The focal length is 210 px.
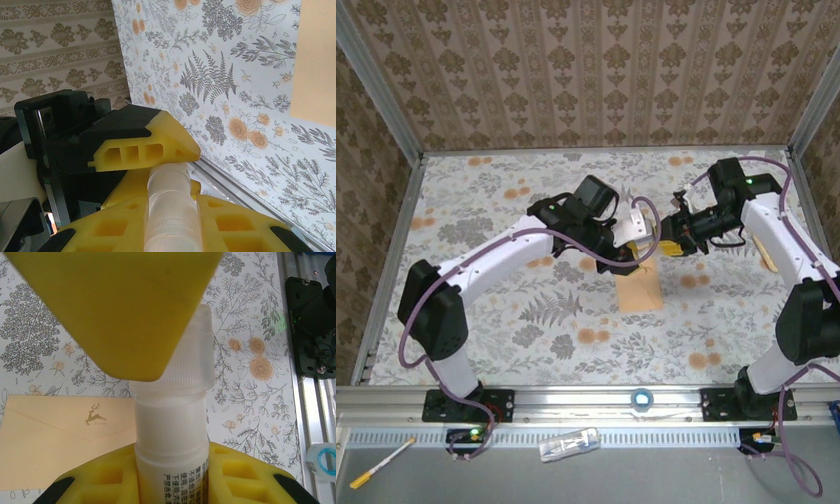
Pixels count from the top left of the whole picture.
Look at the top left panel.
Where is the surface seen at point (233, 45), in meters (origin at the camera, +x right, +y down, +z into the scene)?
(0.094, -0.116, 0.297)

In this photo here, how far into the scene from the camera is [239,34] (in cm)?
28.3

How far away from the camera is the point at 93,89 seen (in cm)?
75.9

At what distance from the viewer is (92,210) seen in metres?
0.130

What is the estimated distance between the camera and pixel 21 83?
0.633 m

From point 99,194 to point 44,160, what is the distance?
1.55 inches

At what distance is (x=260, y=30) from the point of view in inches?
10.02

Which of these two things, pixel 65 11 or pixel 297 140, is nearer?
pixel 297 140

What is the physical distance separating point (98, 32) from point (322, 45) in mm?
676

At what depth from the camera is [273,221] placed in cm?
6.6

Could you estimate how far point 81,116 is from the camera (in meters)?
0.142

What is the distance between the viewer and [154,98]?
1.957 feet

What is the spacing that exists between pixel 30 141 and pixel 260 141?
0.299 meters

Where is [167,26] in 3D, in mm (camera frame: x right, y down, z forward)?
(-4, -204, 417)

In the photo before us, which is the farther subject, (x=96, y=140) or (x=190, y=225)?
(x=96, y=140)

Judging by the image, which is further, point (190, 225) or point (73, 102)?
point (73, 102)

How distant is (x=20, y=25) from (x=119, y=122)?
670mm
